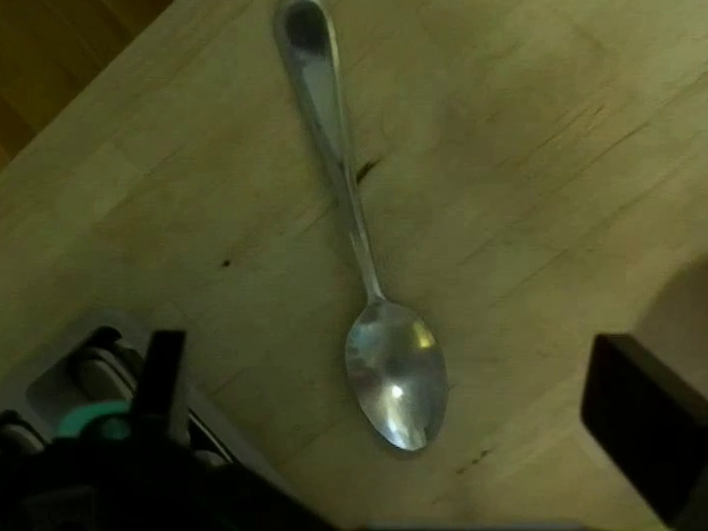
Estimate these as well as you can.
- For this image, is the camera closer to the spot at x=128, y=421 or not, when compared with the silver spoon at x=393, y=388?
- Yes.
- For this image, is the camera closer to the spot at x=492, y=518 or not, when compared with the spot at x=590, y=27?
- No.
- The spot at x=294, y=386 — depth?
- 338 millimeters.
